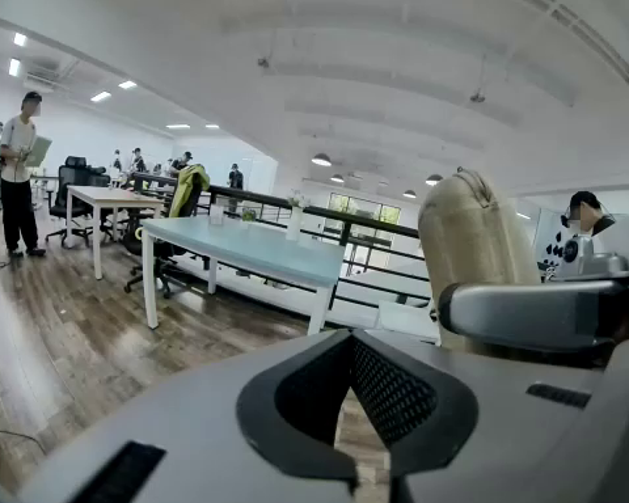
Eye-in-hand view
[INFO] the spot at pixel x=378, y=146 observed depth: 4.78 m
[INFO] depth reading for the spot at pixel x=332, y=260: 1.10 m
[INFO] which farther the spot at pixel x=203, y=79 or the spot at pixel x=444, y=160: The spot at pixel x=444, y=160
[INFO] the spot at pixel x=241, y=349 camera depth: 1.28 m
